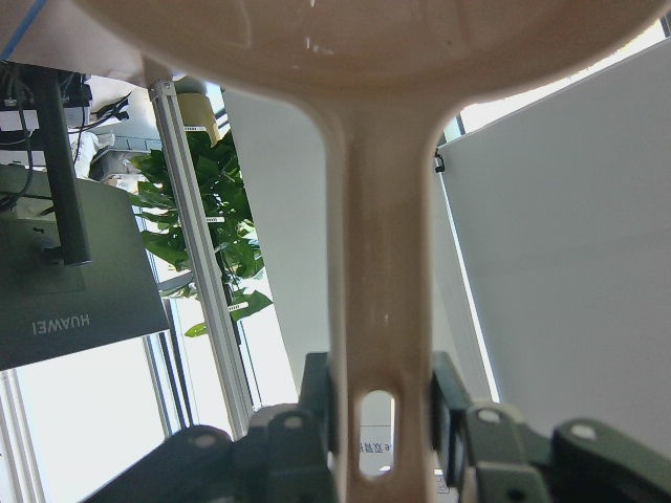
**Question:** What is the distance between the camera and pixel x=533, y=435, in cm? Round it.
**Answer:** 10

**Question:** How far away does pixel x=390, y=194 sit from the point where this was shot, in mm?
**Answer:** 144

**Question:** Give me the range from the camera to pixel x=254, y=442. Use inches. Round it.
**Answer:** 4

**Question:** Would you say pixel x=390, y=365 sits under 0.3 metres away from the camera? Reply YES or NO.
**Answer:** YES

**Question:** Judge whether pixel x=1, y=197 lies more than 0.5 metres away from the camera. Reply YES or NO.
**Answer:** YES

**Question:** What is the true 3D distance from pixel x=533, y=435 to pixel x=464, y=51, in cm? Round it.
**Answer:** 12

